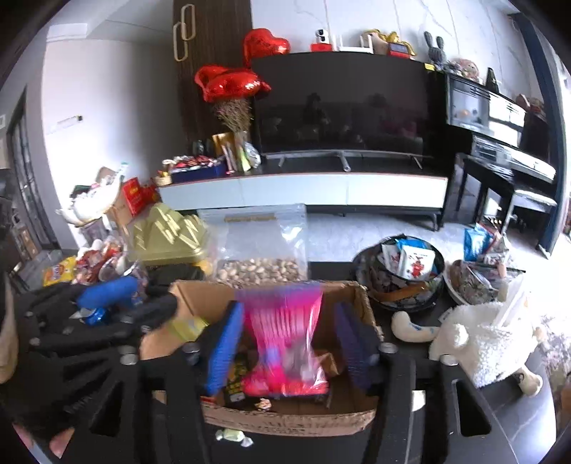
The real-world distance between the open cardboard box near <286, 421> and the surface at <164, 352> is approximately 167 mm.
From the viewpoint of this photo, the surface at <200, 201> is 1378 mm away.
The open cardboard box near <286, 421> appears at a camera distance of 128 mm.
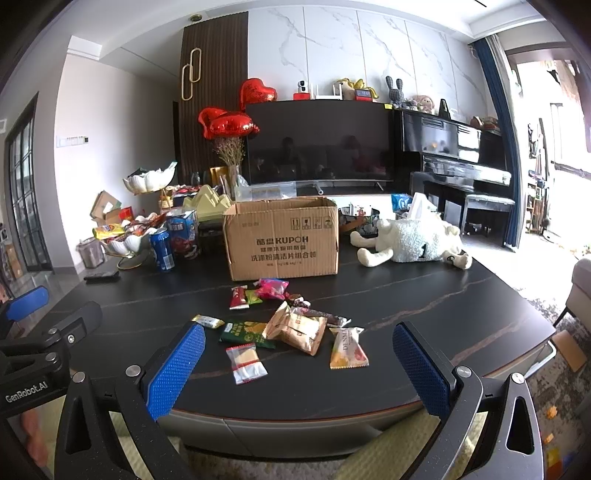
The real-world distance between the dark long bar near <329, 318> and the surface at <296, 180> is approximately 1651 mm.
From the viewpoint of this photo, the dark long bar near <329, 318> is 347 mm away.
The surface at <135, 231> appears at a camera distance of 564 mm.
